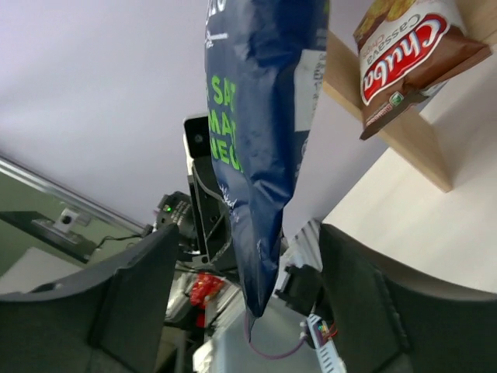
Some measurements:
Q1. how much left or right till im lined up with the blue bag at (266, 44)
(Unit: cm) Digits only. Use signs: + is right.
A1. 0.6

